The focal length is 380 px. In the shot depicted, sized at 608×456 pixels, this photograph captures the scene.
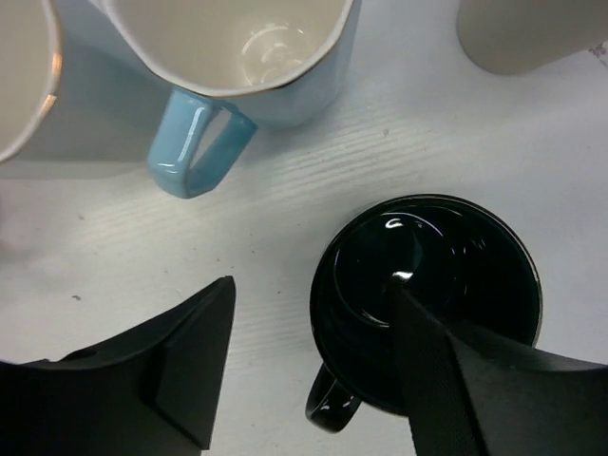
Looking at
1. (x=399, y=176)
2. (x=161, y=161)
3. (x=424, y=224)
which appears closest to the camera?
(x=161, y=161)

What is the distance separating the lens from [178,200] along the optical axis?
23.0 centimetres

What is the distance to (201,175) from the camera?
15.3cm

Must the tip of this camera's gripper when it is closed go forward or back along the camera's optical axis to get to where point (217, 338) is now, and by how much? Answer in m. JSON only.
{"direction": "back", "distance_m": 0.028}

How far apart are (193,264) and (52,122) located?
12.6cm

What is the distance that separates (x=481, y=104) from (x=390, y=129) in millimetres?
54

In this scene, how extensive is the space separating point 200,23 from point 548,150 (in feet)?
0.654

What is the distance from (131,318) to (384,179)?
0.600ft

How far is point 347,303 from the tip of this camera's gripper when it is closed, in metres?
0.067

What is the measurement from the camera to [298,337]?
23.5 cm

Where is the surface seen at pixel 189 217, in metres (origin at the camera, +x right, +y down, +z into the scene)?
(-0.076, -0.010, 0.231)

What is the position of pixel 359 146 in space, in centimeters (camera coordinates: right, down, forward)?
(2.8, -5.1, 22.1)

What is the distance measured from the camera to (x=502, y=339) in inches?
3.32

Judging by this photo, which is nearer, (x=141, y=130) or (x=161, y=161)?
(x=161, y=161)

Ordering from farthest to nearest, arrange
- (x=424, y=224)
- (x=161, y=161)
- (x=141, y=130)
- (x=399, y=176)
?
(x=399, y=176), (x=424, y=224), (x=141, y=130), (x=161, y=161)

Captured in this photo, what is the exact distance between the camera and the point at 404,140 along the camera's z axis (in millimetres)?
219

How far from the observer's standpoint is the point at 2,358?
0.249 meters

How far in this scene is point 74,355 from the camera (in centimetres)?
7.6

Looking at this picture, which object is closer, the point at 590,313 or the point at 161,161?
the point at 161,161

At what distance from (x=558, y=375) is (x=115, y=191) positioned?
0.806 feet

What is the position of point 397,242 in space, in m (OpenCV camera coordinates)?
(0.047, 0.005, 0.204)

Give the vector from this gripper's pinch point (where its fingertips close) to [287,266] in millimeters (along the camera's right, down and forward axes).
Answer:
(-14, 2, 81)

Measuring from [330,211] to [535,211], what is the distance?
0.121 m

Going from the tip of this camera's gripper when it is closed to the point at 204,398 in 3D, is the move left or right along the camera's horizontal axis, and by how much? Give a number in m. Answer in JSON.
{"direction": "left", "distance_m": 0.030}

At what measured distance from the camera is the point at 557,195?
21.7cm

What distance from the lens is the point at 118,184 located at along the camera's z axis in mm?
232

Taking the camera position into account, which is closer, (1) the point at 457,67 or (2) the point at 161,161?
(2) the point at 161,161
